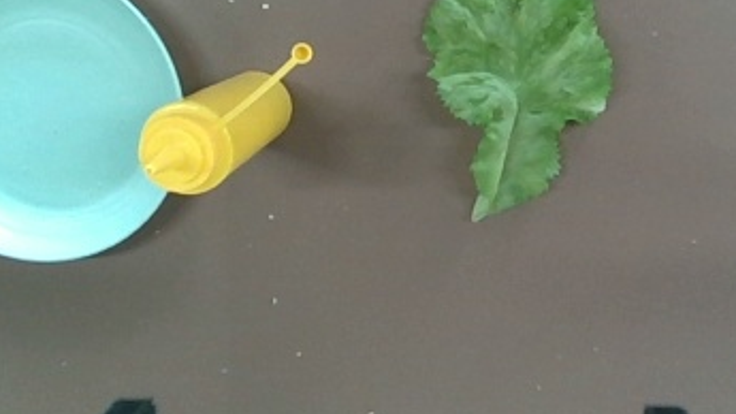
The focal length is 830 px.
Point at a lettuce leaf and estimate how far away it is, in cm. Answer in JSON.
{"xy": [521, 71], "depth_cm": 53.2}
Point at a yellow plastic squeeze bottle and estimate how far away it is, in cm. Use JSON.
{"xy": [197, 139], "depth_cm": 39.7}
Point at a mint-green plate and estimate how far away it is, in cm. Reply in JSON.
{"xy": [22, 75], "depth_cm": 54.2}
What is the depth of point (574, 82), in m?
0.53
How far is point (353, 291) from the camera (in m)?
0.57
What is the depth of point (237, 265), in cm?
57.0
